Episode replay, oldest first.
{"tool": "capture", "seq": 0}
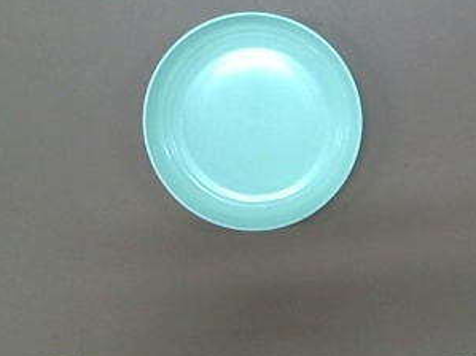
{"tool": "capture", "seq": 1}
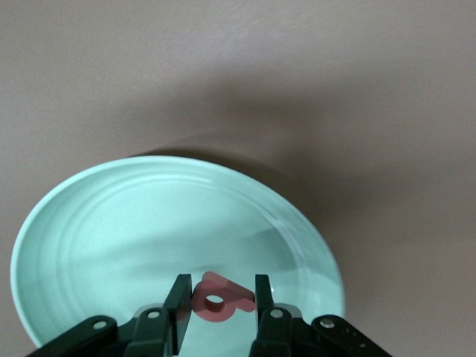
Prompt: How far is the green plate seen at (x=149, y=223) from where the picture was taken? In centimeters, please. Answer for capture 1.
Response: about 17.4 cm

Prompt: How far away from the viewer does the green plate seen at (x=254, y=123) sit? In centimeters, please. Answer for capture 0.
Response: about 57.1 cm

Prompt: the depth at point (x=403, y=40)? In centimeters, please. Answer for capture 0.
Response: about 55.0 cm

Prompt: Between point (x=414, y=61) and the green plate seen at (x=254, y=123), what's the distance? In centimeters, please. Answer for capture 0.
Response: about 16.0 cm

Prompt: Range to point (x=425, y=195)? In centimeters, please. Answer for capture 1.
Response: about 16.9 cm

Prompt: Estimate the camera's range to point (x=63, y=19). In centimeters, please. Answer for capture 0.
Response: about 58.3 cm

